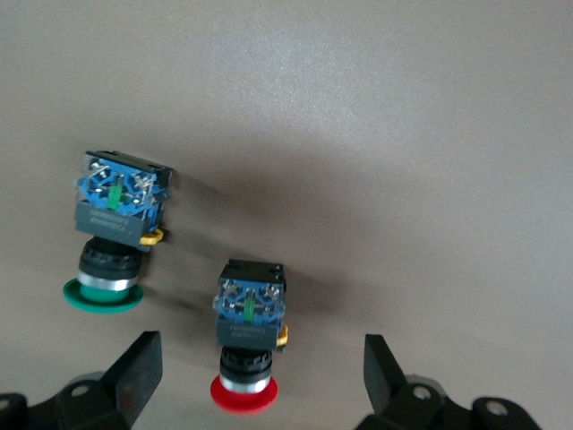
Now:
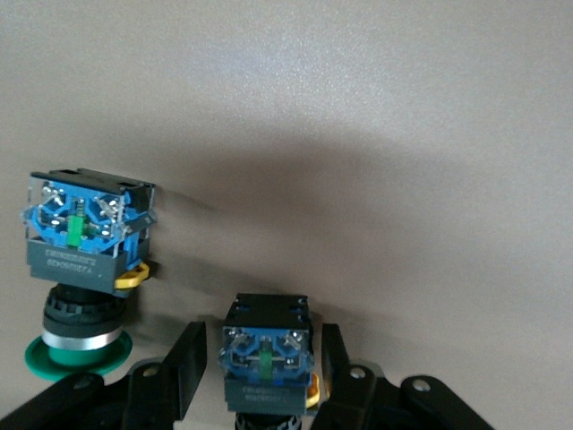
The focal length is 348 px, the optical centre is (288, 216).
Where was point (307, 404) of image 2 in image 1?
[277, 343]
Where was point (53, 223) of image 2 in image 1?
[97, 191]
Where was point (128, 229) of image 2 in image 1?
[154, 200]
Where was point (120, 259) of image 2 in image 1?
[145, 222]
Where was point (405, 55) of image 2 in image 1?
[369, 90]
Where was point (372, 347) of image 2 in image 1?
[330, 308]
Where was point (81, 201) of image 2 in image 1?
[121, 175]
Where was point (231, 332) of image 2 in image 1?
[225, 284]
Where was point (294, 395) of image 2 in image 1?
[268, 334]
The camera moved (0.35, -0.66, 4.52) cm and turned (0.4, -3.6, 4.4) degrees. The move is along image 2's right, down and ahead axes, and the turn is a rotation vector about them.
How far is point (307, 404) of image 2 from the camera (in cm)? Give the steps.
In image 1: (277, 343)
Lens distortion: small
Corrected for the turn = (277, 343) rotated by (-0.4, 3.6, -4.4) degrees = (309, 346)
Shift in y = 346 - 404 = -58 px
Pixels from centre = 346 - 216 = 130 px
Depth = (focal length * move down - pixels from centre * move ahead) / shift = (348 * (-0.66) - 130 * 4.52) / (-58) = (-229.68 - 587.6) / (-58) = -817.28 / (-58) = 14.1 cm
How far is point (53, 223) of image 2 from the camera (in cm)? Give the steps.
In image 1: (97, 191)
Lens distortion: small
Corrected for the turn = (97, 191) rotated by (-0.4, 3.6, -4.4) degrees = (123, 208)
Shift in x = 123 - 53 = 70 px
Pixels from centre = 123 - 288 = -165 px
Depth = (focal length * move right - pixels from centre * move ahead) / shift = (348 * 0.35 - (-165) * 4.52) / 70 = (121.8 - (-745.8)) / 70 = 867.6 / 70 = 12.4 cm
